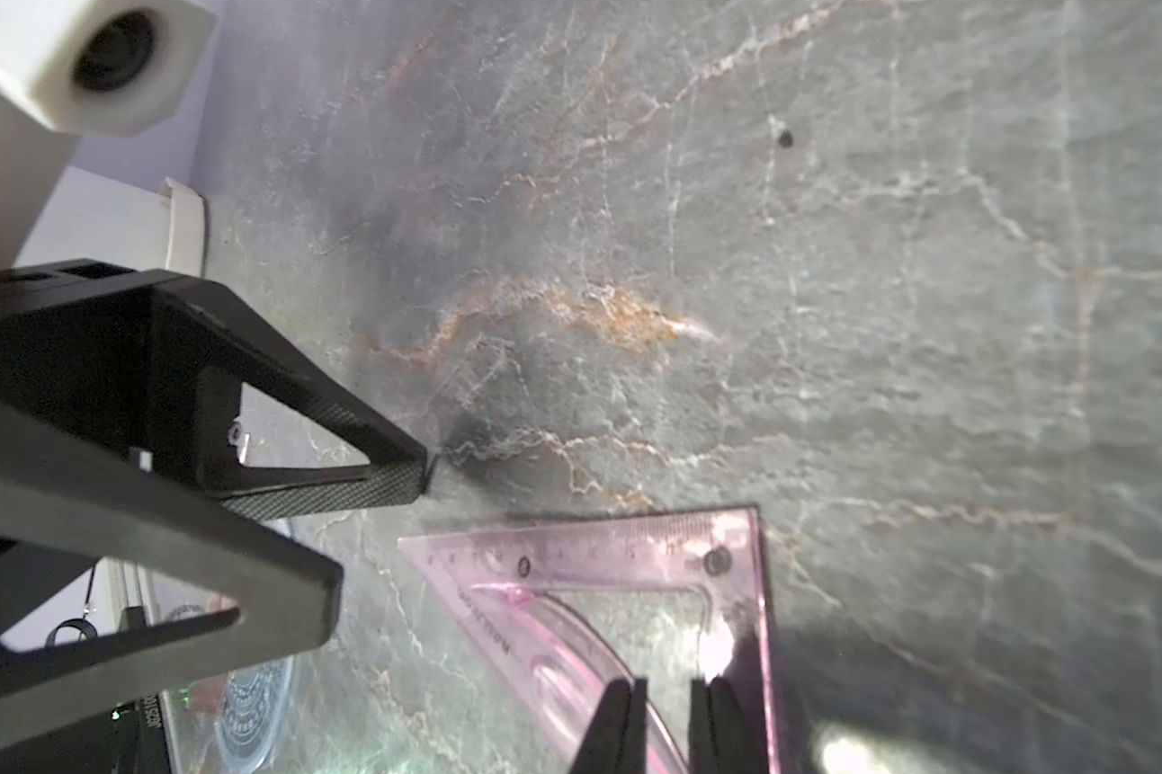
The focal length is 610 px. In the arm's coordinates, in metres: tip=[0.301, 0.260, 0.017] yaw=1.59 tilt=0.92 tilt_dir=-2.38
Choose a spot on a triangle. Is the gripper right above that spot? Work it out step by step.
Triangle: at (637, 558)
Going straight down, the gripper lands at: (713, 699)
Error right in the picture ≈ -0.018 m
Error up in the picture ≈ 0.020 m
Picture right, in the arm's axes = (cos(yaw), sin(yaw)) = (cos(1.59), sin(1.59)) = (-0.019, 1.000)
Picture up, in the arm's axes = (-sin(yaw), cos(yaw)) = (-1.000, -0.019)
Move = error right · picture right + error up · picture up = -0.018 · (-0.019, 1.000) + 0.020 · (-1.000, -0.019) = (-0.020, -0.018) m
New position = tip + move = (0.301, 0.260) + (-0.020, -0.018) = (0.281, 0.242) m
Length of the move = √((-0.020)² + (-0.018)²) = 0.027 m
Lined up (within 0.02 m)? 0.027 ≥ 0.02, so no
